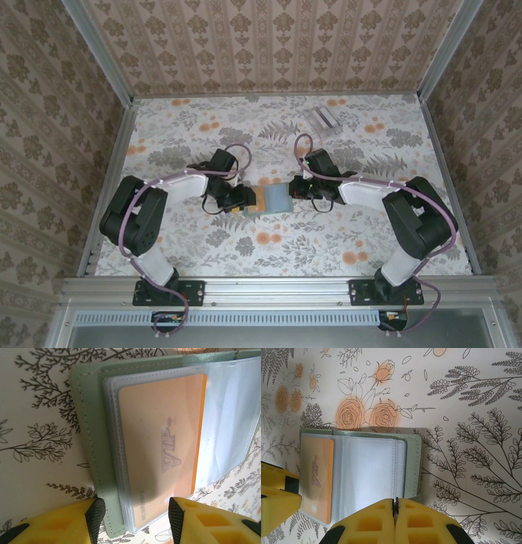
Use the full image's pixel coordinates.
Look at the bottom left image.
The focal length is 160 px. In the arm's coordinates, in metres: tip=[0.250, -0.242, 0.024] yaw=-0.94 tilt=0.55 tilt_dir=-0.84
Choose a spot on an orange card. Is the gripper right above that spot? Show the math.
Orange card: pixel (163, 438)
Where the gripper would land: (135, 504)
Offset right in the picture ≈ 0.016 m
Offset up in the picture ≈ 0.039 m
Picture right, in the arm's axes = (cos(yaw), sin(yaw)) = (cos(-0.94), sin(-0.94)) = (0.590, -0.808)
Picture up, in the arm's axes = (-sin(yaw), cos(yaw)) = (0.808, 0.590)
Move = offset right × picture right + offset up × picture up = 0.016 × (0.590, -0.808) + 0.039 × (0.808, 0.590) = (0.041, 0.010) m
Goal = tip + move = (0.250, -0.242) + (0.041, 0.010) = (0.291, -0.232) m
Length of the move = √(0.041² + 0.010²) = 0.042 m
Lined up (within 0.02 m)? 0.042 ≥ 0.02, so no
